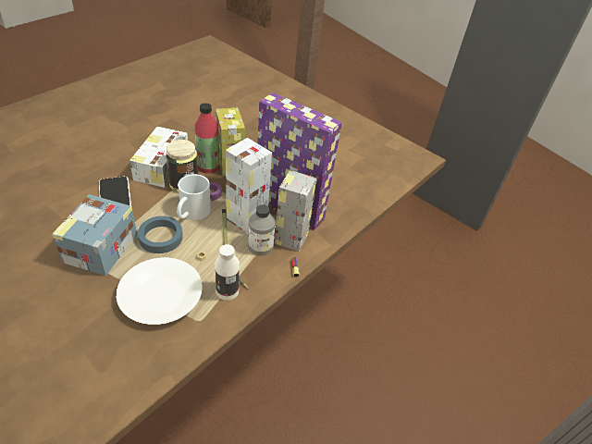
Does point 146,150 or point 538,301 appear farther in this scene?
point 538,301

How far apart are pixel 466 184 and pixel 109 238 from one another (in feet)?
6.16

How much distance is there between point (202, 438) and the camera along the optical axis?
66.49 inches

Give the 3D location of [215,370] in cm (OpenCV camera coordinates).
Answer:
(-30.4, 56.4, 187.2)

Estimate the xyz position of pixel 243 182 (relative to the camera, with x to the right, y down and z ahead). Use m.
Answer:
(-0.119, -0.089, 1.120)

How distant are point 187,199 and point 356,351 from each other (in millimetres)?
1101

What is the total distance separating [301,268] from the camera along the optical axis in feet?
3.81

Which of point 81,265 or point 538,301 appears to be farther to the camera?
point 538,301

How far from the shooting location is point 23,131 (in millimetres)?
1437

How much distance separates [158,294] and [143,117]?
69.8 cm

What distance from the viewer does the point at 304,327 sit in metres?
2.04

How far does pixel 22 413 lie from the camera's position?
86.9cm

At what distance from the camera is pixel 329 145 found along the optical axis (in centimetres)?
107.7

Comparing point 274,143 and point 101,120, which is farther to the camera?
point 101,120

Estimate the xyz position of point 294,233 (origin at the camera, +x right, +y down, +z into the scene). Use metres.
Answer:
(-0.003, 0.027, 1.162)

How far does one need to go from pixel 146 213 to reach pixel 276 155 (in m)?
0.36

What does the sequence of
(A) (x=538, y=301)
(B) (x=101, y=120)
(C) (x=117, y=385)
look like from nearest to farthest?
(C) (x=117, y=385)
(B) (x=101, y=120)
(A) (x=538, y=301)

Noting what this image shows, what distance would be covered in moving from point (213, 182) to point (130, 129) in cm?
36.7

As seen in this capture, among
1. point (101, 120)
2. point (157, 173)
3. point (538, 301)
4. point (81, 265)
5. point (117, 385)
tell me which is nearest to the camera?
point (117, 385)

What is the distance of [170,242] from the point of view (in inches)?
45.28

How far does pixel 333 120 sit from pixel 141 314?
57.8 cm

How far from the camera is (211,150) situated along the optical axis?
1.32 meters

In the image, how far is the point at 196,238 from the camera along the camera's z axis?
1200 millimetres
